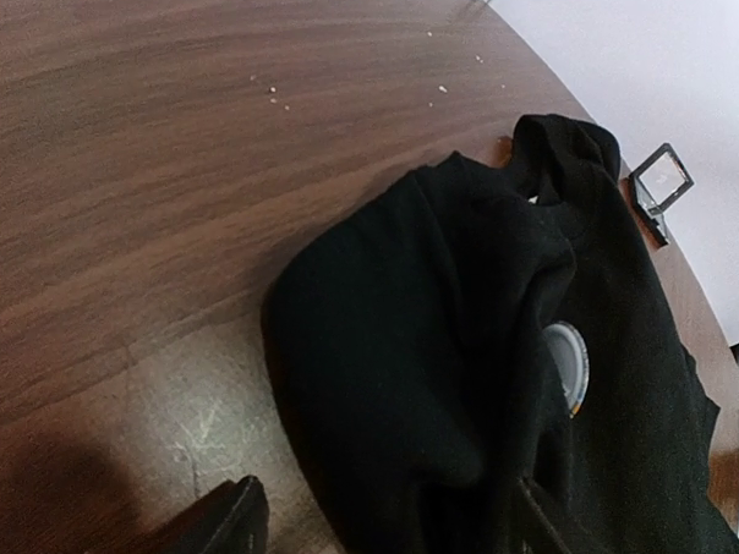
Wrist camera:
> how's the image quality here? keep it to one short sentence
the picture is a bit dim and grainy, with a patch of glare on the brown surface.
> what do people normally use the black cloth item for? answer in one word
wearing
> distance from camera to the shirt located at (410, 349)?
0.144 meters.
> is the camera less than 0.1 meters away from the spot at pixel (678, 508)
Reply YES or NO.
NO.
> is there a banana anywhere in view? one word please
no
